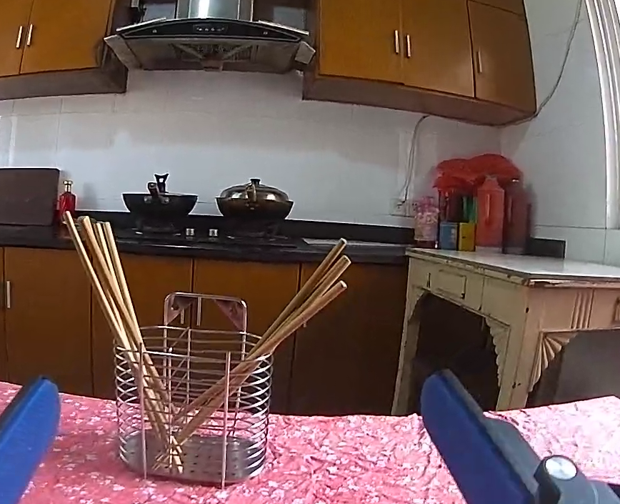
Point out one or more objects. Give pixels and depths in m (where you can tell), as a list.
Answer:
- lidded pot [253,201]: 1.718 m
- pale wooden side table [551,291]: 0.837 m
- wire utensil holder [194,398]

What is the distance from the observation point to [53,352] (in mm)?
1461

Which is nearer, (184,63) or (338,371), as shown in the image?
(338,371)

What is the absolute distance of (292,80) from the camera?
2.106m

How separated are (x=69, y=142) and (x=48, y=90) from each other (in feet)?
0.993

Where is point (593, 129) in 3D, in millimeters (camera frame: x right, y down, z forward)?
(1227, -507, 1536)

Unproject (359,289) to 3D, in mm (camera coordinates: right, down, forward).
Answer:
(186, 139, 1628)

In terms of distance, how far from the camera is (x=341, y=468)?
425 mm

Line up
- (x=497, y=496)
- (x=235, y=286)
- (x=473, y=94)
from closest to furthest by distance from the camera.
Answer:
(x=497, y=496), (x=235, y=286), (x=473, y=94)

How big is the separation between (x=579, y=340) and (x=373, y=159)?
1.322 metres

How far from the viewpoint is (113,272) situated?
16.09 inches

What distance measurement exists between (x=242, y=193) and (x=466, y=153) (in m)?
1.299

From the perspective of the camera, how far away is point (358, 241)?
7.222ft

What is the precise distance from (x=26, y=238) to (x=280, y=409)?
1193 mm

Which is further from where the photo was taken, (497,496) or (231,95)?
(231,95)

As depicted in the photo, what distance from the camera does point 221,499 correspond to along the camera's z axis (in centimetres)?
34.8

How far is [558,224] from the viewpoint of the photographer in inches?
71.11

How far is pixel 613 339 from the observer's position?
1.408 m
